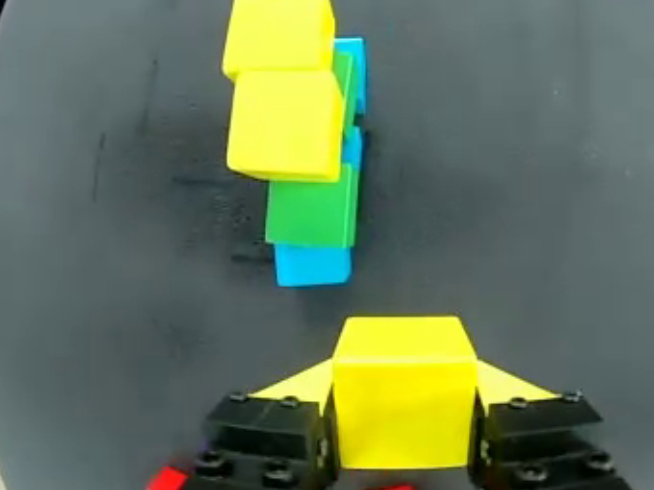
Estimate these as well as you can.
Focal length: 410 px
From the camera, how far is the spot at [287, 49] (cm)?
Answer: 11.2
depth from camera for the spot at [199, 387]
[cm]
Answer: 21.6
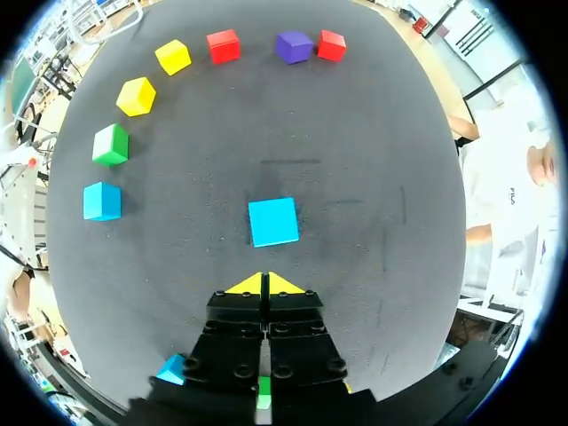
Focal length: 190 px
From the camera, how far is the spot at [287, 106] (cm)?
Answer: 16.1
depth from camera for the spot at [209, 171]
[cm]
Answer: 14.9
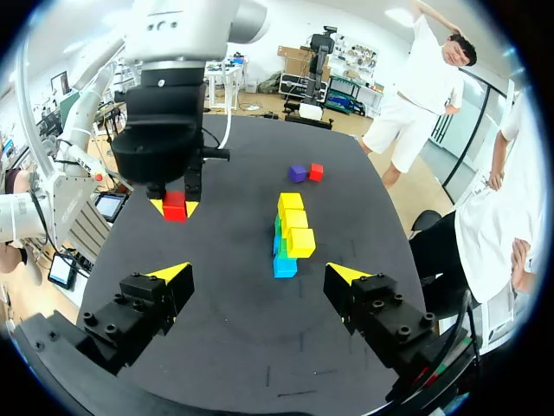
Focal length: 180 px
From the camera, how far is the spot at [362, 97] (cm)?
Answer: 342.3
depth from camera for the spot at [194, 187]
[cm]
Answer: 21.9
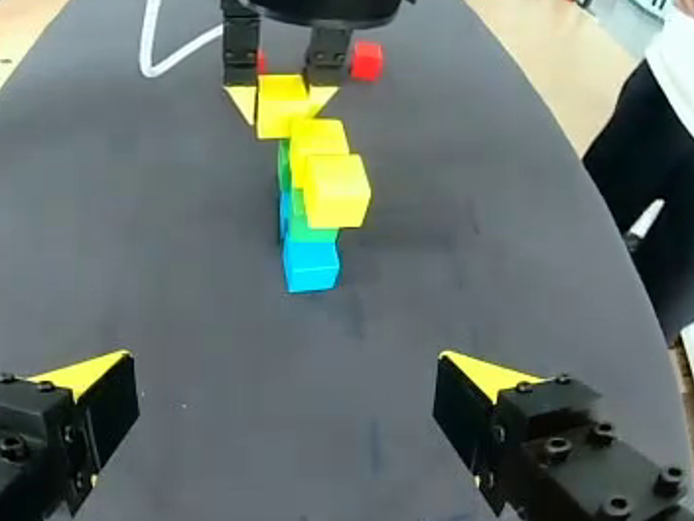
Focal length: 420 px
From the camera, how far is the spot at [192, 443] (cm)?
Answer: 21.2
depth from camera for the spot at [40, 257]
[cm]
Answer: 24.8
